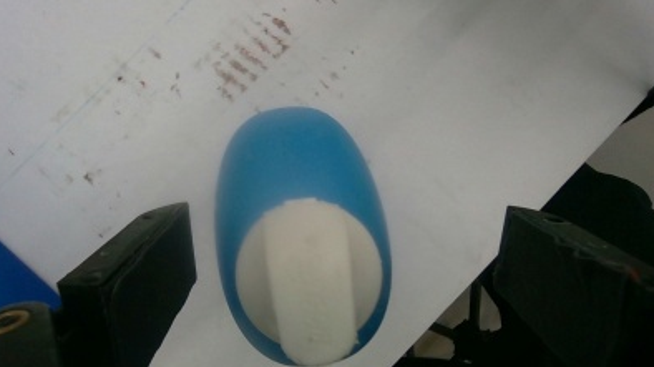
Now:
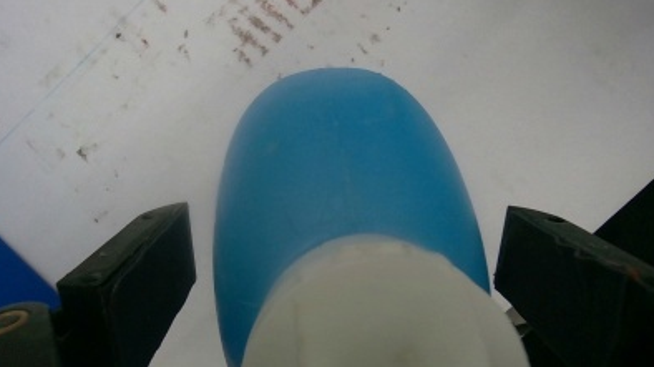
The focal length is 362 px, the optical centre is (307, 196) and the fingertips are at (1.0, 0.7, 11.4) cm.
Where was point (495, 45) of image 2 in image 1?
[432, 79]
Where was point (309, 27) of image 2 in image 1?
[280, 68]
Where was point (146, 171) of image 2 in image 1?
[145, 191]
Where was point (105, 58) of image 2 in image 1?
[108, 98]
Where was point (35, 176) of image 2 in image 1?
[46, 199]
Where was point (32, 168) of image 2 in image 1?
[43, 192]
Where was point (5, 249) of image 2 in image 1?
[19, 264]
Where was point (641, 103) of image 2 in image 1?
[549, 122]
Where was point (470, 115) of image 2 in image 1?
[414, 135]
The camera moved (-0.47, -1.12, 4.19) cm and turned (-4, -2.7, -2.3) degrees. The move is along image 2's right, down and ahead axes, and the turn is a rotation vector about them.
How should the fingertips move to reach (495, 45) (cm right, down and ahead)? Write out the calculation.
In image 1: (432, 79)
Lens distortion: small
Corrected for the turn = (432, 79) rotated by (4, 2.7, 2.3) degrees = (460, 54)
Parallax in x = 460 - 495 = -35 px
Pixels from centre = 460 - 307 = 153 px
Depth = (focal length · move right - pixels from centre · move ahead) / parallax = (362 · (-0.47) - 153 · 4.19) / (-35) = (-170.14 - 641.07) / (-35) = -811.21 / (-35) = 23.2 cm
Right of the camera ≈ 12.2 cm
Down from the camera ≈ -9.8 cm
From the fingertips = (right, down, depth) - fingertips = (12.2, -9.8, 23.2) - (1.0, 0.7, 11.4) = (11.2, -10.5, 11.8) cm
Is that point where the fingertips would close? no
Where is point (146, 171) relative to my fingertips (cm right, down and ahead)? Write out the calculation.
In image 1: (145, 191)
Lens distortion: small
Corrected for the turn = (145, 191) rotated by (4, 2.7, 2.3) degrees = (165, 160)
Parallax in x = 165 - 146 = 19 px
Pixels from centre = 165 - 307 = -142 px
Depth = (focal length · move right - pixels from centre · move ahead) / parallax = (362 · (-0.47) - (-142) · 4.19) / 19 = (-170.14 - (-594.98)) / 19 = 424.84 / 19 = 22.4 cm
Right of the camera = (x - centre x) · depth / focal length = (146 - 307) · 22.4 / 362 = -10.0 cm
Down from the camera = (y - centre y) · depth / focal length = (171 - 196) · 22.4 / 362 = -1.5 cm
From the fingertips = (right, down, depth) - fingertips = (-10.0, -1.5, 22.4) - (1.0, 0.7, 11.4) = (-11.0, -2.2, 11.0) cm
Is that point where the fingertips would close? no
